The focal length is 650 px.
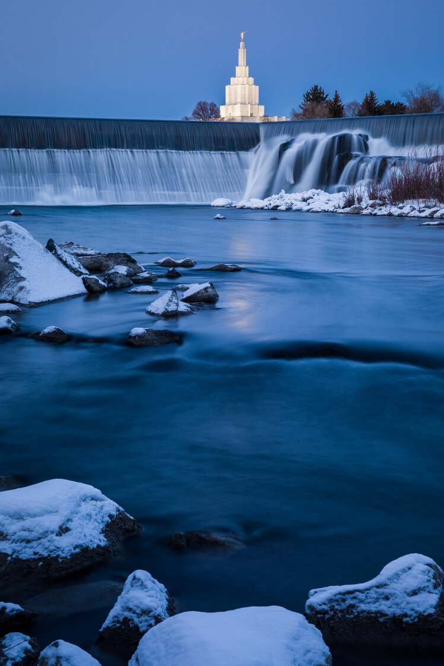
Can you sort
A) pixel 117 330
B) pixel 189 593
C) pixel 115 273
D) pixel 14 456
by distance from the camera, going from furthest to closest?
pixel 115 273
pixel 117 330
pixel 14 456
pixel 189 593

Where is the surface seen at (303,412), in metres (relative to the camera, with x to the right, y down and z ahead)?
(0.42, 0.41, 3.32)

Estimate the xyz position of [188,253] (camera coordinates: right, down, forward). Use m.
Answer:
(-0.52, -1.23, 10.06)

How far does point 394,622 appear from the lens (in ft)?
5.11

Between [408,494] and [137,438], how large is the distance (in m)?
1.23

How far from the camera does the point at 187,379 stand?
3.91 metres

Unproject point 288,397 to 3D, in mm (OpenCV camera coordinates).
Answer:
(365, 352, 3544)

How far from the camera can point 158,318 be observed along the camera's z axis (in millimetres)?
5375

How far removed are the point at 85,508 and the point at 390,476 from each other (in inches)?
48.6

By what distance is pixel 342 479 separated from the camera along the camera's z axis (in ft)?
8.30

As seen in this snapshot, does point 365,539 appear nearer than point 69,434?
Yes

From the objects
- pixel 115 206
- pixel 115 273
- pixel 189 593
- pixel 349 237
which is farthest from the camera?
pixel 115 206

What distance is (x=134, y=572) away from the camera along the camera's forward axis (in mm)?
1647

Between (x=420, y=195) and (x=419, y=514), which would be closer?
(x=419, y=514)

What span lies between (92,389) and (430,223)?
12.1m

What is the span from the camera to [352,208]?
18.5 metres

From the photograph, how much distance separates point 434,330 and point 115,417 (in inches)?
112

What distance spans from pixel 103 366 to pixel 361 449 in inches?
75.2

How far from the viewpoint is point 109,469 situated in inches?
104

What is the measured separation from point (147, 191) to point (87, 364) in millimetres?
22239

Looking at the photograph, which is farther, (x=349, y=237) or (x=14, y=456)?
(x=349, y=237)

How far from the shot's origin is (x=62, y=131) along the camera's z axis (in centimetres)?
2509

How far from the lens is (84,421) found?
3210 mm
